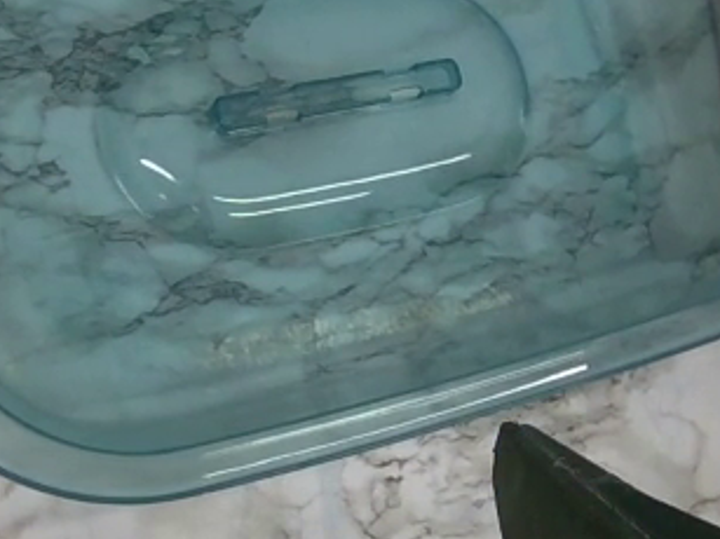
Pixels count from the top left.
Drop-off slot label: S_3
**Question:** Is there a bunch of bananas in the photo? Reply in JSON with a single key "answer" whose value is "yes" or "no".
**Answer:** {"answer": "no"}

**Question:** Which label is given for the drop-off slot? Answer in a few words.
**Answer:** S_3

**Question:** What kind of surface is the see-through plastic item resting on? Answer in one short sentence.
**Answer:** It is resting on a pale surface with a marble-like pattern.

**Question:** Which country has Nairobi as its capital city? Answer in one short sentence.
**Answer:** Nairobi is the capital of Kenya.

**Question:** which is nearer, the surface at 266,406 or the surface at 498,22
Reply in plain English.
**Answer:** Going with the surface at 266,406.

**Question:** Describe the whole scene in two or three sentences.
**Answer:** A see-through bluish plastic container or lid with rounded corners rests on a pale surface with dark marble-like veins. It has a raised oval area with a narrow, handle-like shape in it, and bright reflections show on its edges. A dark gripper finger pokes in at the lower right.

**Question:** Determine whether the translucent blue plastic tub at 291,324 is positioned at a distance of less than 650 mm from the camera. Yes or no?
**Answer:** yes

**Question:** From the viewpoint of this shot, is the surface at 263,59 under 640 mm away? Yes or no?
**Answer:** yes

